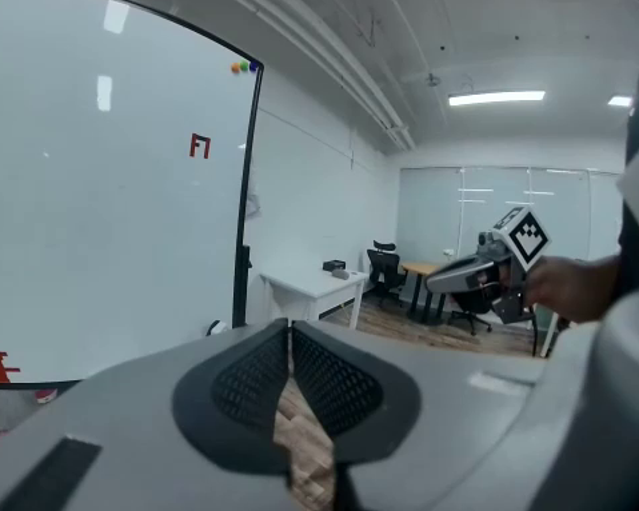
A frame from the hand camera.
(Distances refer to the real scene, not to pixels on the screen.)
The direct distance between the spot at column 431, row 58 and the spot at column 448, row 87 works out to 0.5 metres.
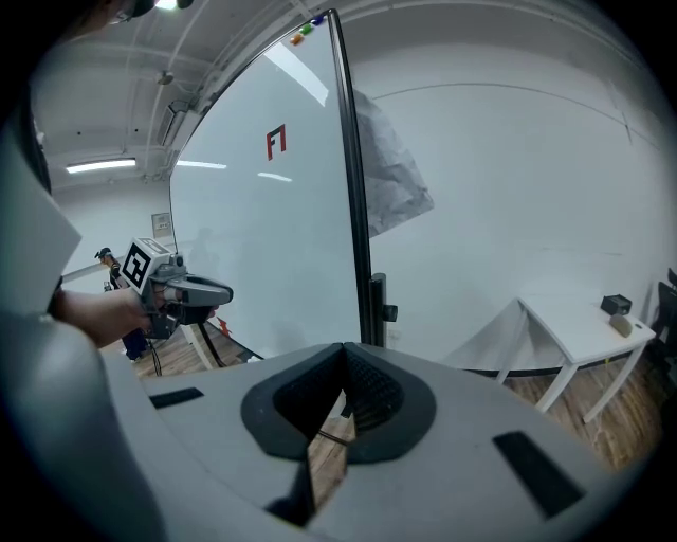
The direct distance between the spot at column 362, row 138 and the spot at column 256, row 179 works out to 0.2 metres.
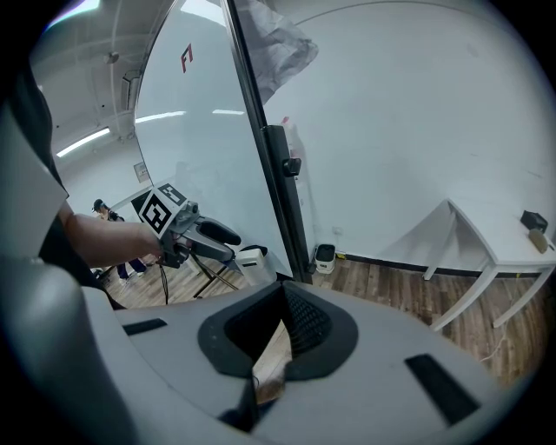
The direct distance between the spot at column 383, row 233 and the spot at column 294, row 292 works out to 1.3 metres.
